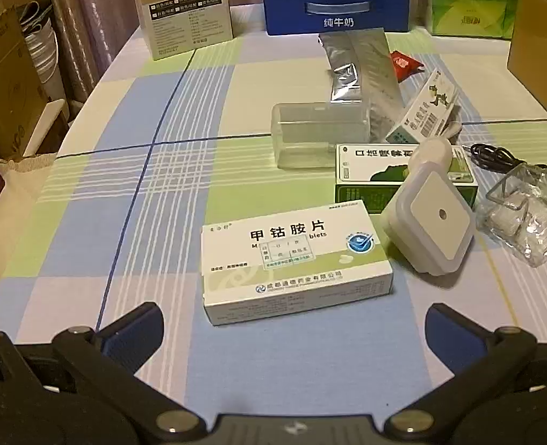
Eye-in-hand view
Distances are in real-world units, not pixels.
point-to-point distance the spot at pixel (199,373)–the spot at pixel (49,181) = 29.1 cm
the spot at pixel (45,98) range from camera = 128.4 cm
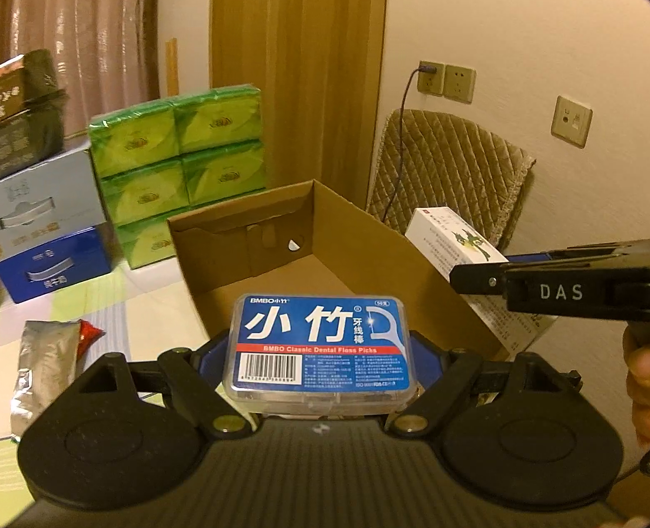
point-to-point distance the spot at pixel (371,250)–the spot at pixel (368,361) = 25.6 cm
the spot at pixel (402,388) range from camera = 11.7 cm
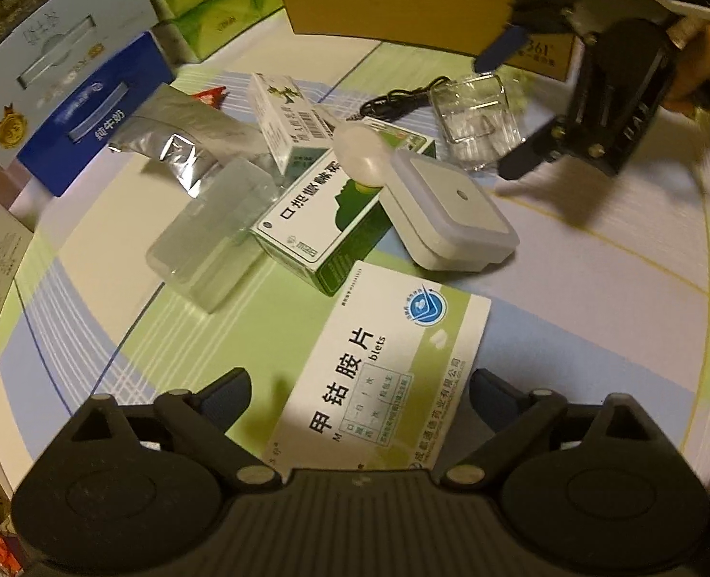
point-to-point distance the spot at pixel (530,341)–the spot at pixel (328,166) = 15.7 cm
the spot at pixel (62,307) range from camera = 24.7 cm
